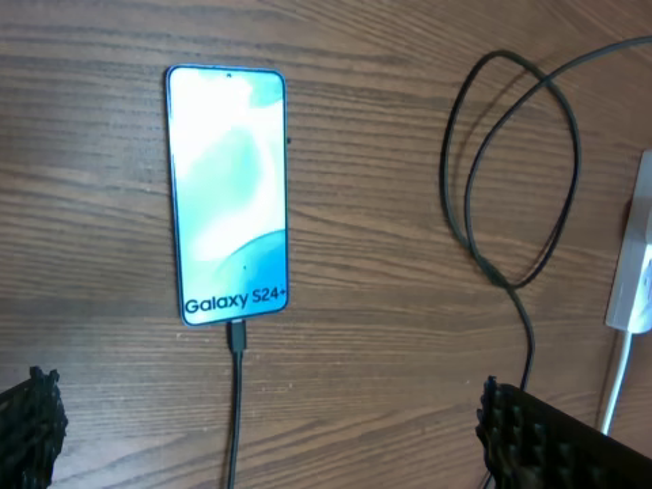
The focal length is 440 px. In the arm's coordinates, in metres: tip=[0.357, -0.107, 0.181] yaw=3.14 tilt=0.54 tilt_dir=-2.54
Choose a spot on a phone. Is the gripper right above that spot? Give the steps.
Phone: pixel (227, 101)
Going straight down, the gripper lands at: (131, 255)
Offset right in the image ≈ 0.058 m
Offset up in the image ≈ 0.092 m
Image right, in the arm's axes = (cos(yaw), sin(yaw)) = (cos(3.14), sin(3.14)) = (-1.000, 0.002)
Image up, in the arm's axes = (-sin(yaw), cos(yaw)) = (-0.002, -1.000)
Move = offset right × image right + offset up × image up = 0.058 × (-1.000, 0.002) + 0.092 × (-0.002, -1.000) = (-0.058, -0.092) m
Goal = tip + move = (0.357, -0.107) + (-0.058, -0.092) = (0.299, -0.199) m
Length of the move = √((-0.058)² + (-0.092)²) = 0.109 m
Lined up (within 0.02 m)? 0.109 ≥ 0.02, so no
